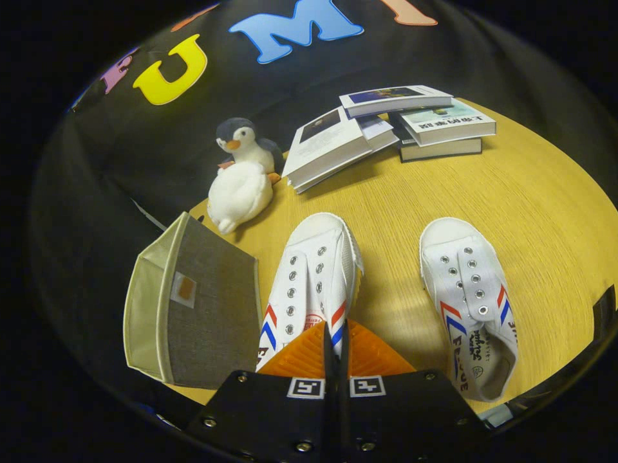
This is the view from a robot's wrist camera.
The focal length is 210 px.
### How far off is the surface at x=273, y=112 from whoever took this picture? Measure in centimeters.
Depth: 61.1 centimeters.

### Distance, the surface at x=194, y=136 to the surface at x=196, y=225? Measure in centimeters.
Just about 60.4 centimeters.

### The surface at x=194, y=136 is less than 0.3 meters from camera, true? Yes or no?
no

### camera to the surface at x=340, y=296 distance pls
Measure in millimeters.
About 138 millimeters from the camera.

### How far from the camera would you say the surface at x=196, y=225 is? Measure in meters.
Around 0.283 meters.

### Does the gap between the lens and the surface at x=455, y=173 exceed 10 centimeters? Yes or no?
yes

